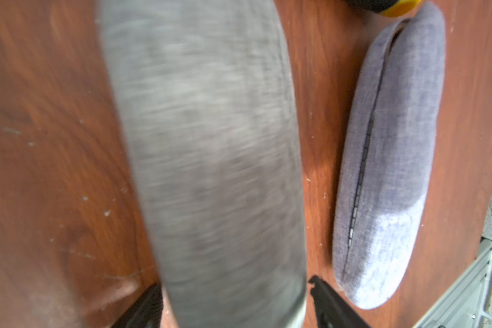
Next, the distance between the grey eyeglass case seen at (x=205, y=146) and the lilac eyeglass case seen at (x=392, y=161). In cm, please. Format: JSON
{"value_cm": 9.3}
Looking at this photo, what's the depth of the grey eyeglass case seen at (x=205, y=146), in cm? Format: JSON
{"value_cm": 6.4}
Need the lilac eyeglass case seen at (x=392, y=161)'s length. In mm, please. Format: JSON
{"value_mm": 155}
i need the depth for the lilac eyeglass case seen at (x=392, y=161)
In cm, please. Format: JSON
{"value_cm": 9.9}
